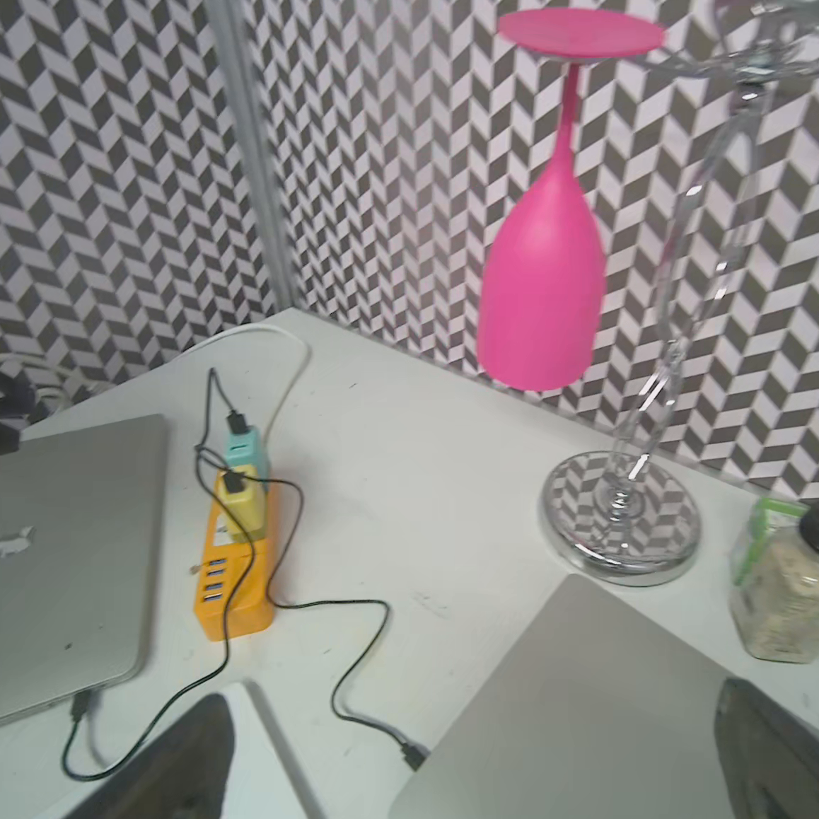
**how far r the fingers from the orange power strip
I need it in cm.**
Around 33.5 centimetres

